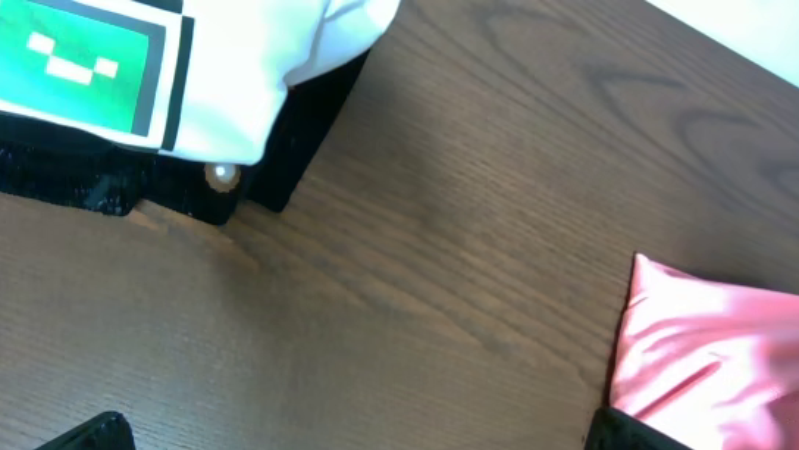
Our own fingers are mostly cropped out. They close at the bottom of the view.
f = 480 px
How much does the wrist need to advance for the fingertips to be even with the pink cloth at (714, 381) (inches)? The pink cloth at (714, 381): 8.5 inches.
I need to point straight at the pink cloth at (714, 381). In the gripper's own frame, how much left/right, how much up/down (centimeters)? It's 28.0 centimeters to the right and 16.7 centimeters down.
